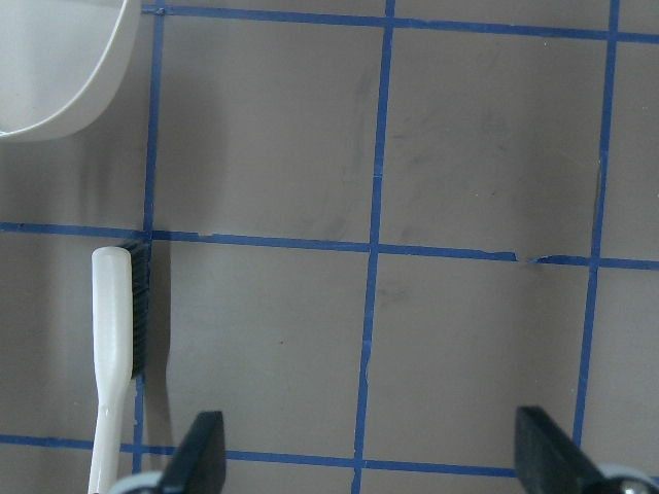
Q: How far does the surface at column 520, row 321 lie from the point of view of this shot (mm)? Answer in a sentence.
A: The surface at column 520, row 321 sits 513 mm from the camera.
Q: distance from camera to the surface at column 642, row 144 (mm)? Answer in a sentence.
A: The range from the camera to the surface at column 642, row 144 is 502 mm.
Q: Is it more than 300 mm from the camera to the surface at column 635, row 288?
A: Yes
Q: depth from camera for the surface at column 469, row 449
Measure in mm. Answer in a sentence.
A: From the lens, the surface at column 469, row 449 is about 522 mm away.
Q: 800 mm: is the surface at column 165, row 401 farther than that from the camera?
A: No
